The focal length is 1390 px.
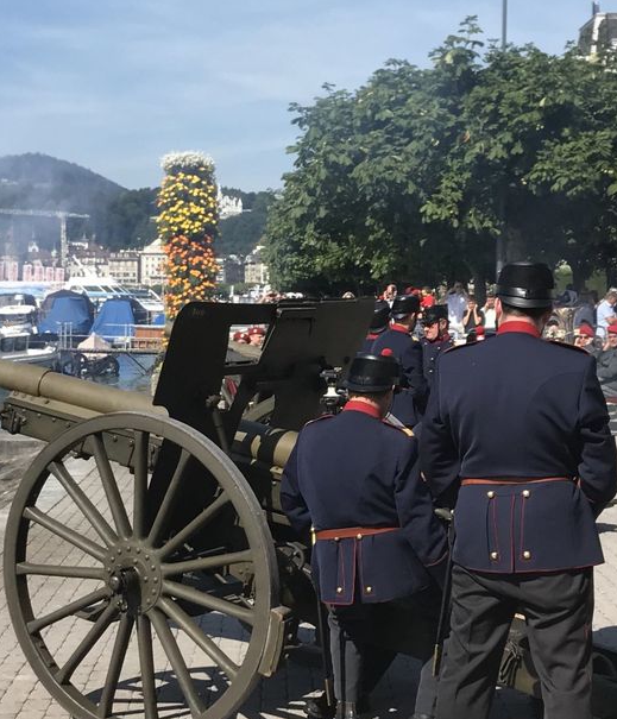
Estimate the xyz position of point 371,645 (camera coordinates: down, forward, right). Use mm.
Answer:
(1191, 5763, 262)

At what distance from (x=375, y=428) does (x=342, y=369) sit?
139 centimetres

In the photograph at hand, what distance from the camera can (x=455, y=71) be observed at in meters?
29.0

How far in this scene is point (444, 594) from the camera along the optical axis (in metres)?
5.05

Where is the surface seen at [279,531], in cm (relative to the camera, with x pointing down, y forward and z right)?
(79, 634, -13)

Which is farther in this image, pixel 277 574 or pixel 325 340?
pixel 325 340

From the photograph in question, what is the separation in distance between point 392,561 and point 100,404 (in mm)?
1660

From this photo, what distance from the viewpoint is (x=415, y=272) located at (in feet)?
118

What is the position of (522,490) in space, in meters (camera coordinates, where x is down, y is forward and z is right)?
(0.44, 4.64, 0.72)

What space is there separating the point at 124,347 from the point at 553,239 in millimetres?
26864

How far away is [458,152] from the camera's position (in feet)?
97.0

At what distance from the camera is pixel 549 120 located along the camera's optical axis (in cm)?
2900

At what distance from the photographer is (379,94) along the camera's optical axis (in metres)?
30.0

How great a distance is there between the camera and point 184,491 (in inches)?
236

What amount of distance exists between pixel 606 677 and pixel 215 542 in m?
1.89

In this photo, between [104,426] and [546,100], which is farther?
[546,100]

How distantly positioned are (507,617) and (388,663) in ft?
4.29

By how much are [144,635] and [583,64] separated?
87.1 ft

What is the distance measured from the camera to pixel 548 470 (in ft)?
15.3

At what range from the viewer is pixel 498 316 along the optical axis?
5.15m

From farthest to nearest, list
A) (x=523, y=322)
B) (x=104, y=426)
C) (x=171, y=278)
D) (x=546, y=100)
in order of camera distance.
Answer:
(x=546, y=100)
(x=171, y=278)
(x=104, y=426)
(x=523, y=322)

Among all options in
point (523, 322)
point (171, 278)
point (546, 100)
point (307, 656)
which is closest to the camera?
point (523, 322)

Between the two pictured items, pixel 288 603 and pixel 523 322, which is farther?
pixel 288 603
